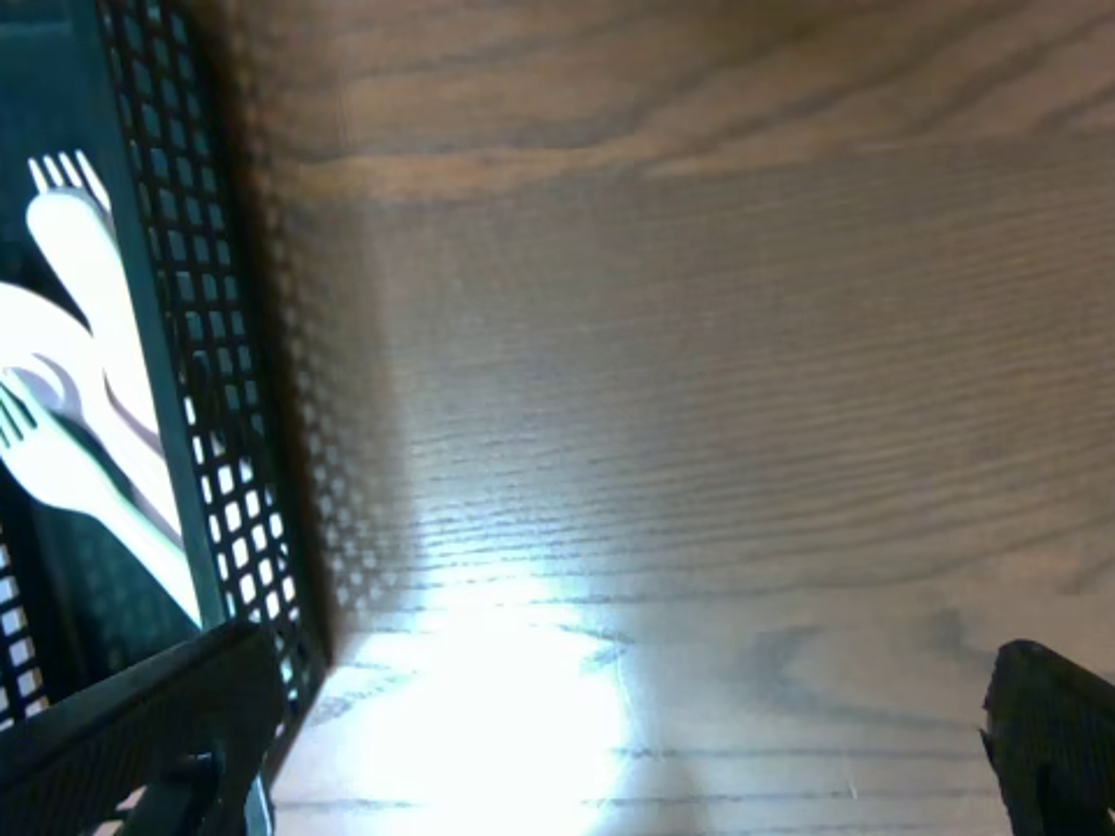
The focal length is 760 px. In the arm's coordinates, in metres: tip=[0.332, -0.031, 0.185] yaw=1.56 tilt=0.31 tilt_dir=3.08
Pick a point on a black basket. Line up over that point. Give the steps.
Black basket: pixel (33, 611)
Going straight down, the gripper lands at: (621, 442)
Gap right in the image ≈ -0.222 m
Gap up in the image ≈ -0.064 m
Image right, in the arm's axes = (cos(yaw), sin(yaw)) = (cos(1.56), sin(1.56)) = (0.011, 1.000)
Image up, in the arm's axes = (-sin(yaw), cos(yaw)) = (-1.000, 0.011)
Move = gap right × image right + gap up × image up = -0.222 × (0.011, 1.000) + (-0.064) × (-1.000, 0.011) = (0.062, -0.223) m
Goal = tip + move = (0.332, -0.031) + (0.062, -0.223) = (0.394, -0.254) m
Length of the move = √(0.062² + (-0.223)²) = 0.231 m
Lined up before moving (within 0.02 m)? 0.231 ≥ 0.02, so no
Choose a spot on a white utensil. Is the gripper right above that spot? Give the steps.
White utensil: pixel (47, 463)
Going straight down, the gripper lands at: (621, 442)
Gap right in the image ≈ -0.201 m
Gap up in the image ≈ -0.004 m
Image right, in the arm's axes = (cos(yaw), sin(yaw)) = (cos(1.56), sin(1.56)) = (0.011, 1.000)
Image up, in the arm's axes = (-sin(yaw), cos(yaw)) = (-1.000, 0.011)
Move = gap right × image right + gap up × image up = -0.201 × (0.011, 1.000) + (-0.004) × (-1.000, 0.011) = (0.002, -0.201) m
Goal = tip + move = (0.332, -0.031) + (0.002, -0.201) = (0.334, -0.232) m
Length of the move = √(0.002² + (-0.201)²) = 0.201 m
Lined up (within 0.02 m)? 0.201 ≥ 0.02, so no
